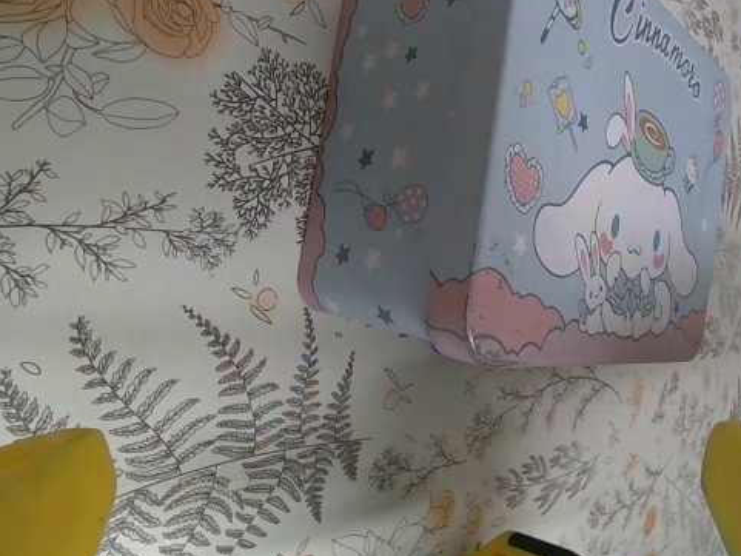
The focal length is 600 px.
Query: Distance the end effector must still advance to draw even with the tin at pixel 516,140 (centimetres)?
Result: In the pointing direction, the distance still to close between the jaws and the tin at pixel 516,140 is 8.0 centimetres.
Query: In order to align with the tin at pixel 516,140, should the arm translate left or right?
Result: To center on the tin at pixel 516,140, the arm must translate right.
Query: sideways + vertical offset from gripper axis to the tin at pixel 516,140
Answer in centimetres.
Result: To line the gripper up with the tin at pixel 516,140 in its own frame, it should move 2.9 centimetres to the right and 2.5 centimetres up.
